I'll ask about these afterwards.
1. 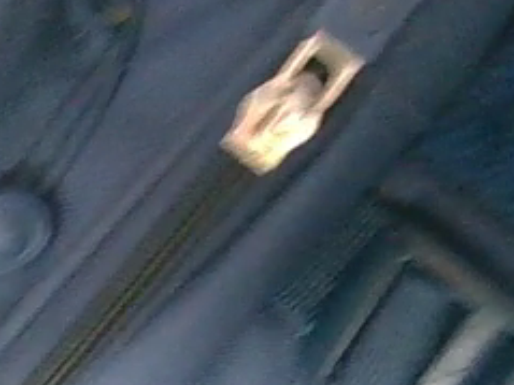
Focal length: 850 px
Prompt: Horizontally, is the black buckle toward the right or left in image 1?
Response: Right

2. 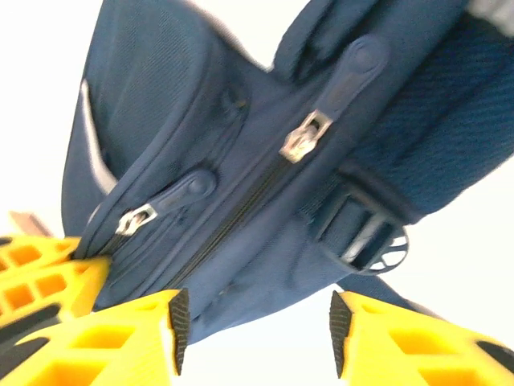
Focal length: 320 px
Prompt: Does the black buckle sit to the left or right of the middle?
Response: Right

